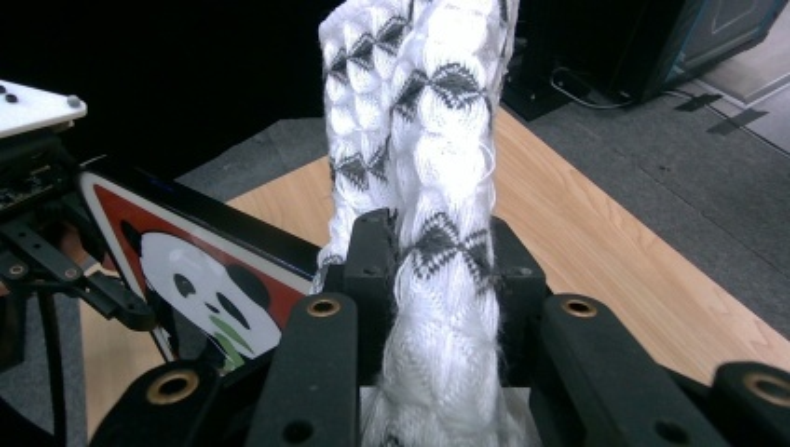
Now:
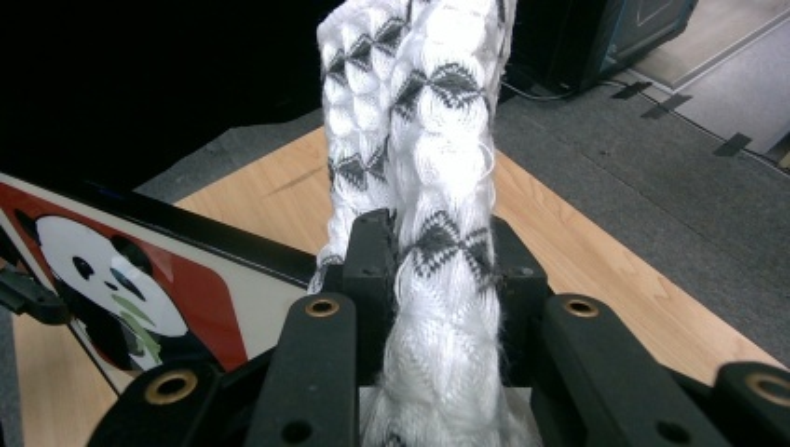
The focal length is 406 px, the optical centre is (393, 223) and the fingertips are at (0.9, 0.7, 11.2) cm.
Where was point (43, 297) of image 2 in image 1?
[133, 304]
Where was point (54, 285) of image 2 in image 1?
[144, 293]
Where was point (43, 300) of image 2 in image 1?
[133, 308]
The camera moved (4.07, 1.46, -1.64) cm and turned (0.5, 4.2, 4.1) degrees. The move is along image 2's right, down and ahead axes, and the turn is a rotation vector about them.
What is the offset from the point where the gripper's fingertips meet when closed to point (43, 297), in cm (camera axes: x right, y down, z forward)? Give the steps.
Match in image 1: (133, 304)
Lens distortion: small
With the camera's turn undone = (133, 304) rotated by (-0.5, -4.2, -4.1) degrees = (95, 332)
Parallax in x = 95 − 43 = 52 px
Pixels from centre = 95 − 393 = -298 px
Depth = (focal length × move right − pixels from centre × move ahead) ÷ parallax = (406 × 4.07 − (-298) × (-1.64)) ÷ 52 = (1652.42 − 488.72) ÷ 52 = 1163.7 ÷ 52 = 22.4 cm
Right of the camera ≈ -19.5 cm
Down from the camera ≈ 4.1 cm
Offset = (right, down, depth) − fingertips = (-19.5, 4.1, 22.4) − (0.9, 0.7, 11.2) = (-20.4, 3.4, 11.2) cm
Would closing now pinch that exact spot? no
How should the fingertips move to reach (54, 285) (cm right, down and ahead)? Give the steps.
Match in image 1: (144, 293)
Lens distortion: small
With the camera's turn undone = (144, 293) rotated by (-0.5, -4.2, -4.1) degrees = (107, 320)
Parallax in x = 107 − 54 = 53 px
Pixels from centre = 107 − 393 = -286 px
Depth = (focal length × move right − pixels from centre × move ahead) ÷ parallax = (406 × 4.07 − (-286) × (-1.64)) ÷ 53 = (1652.42 − 469.04) ÷ 53 = 1183.38 ÷ 53 = 22.3 cm
Right of the camera ≈ -18.8 cm
Down from the camera ≈ 3.5 cm
Offset = (right, down, depth) − fingertips = (-18.8, 3.5, 22.3) − (0.9, 0.7, 11.2) = (-19.7, 2.8, 11.1) cm
Would closing now pinch that exact spot? no
